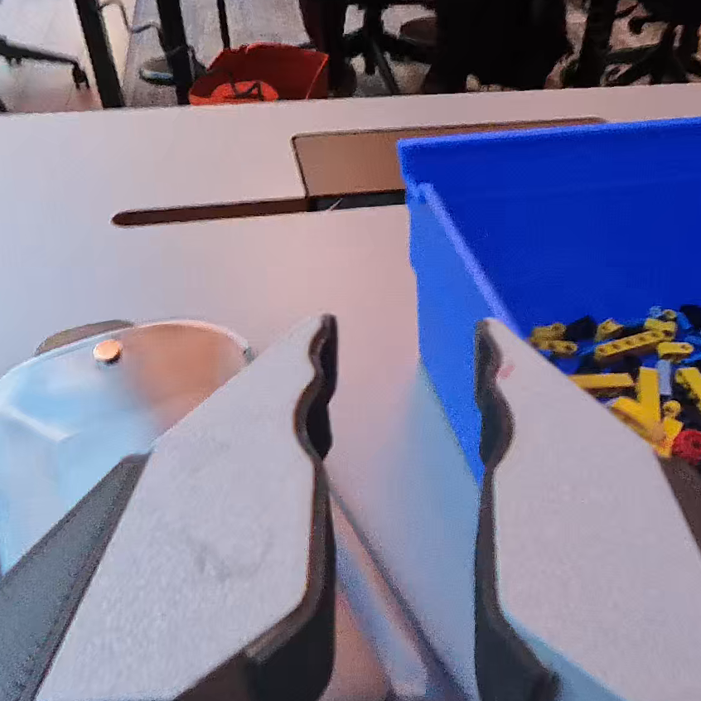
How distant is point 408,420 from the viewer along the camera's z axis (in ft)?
0.964

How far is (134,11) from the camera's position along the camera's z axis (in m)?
3.213

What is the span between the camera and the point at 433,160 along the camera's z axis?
10.58 inches

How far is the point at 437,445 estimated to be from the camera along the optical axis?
0.282 metres

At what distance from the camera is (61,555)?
0.265 feet

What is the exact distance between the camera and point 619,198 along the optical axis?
0.295m
